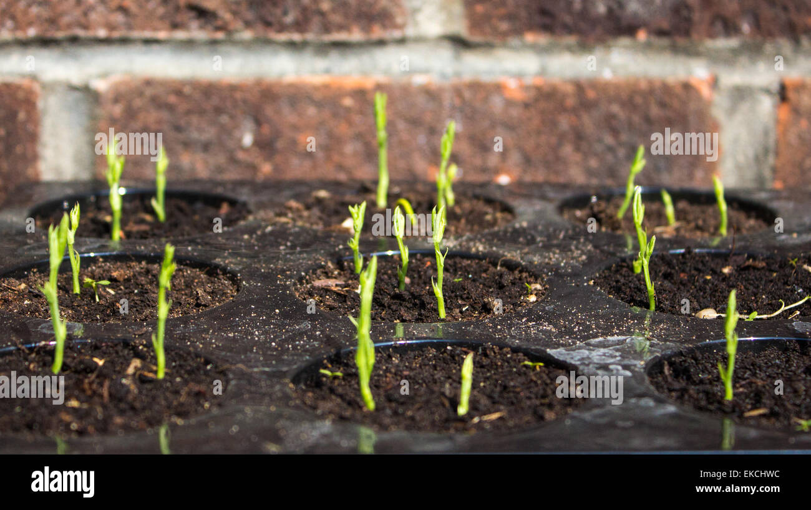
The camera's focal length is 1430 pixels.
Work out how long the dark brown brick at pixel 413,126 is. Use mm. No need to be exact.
215 mm
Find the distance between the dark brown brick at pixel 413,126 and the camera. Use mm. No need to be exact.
506 mm
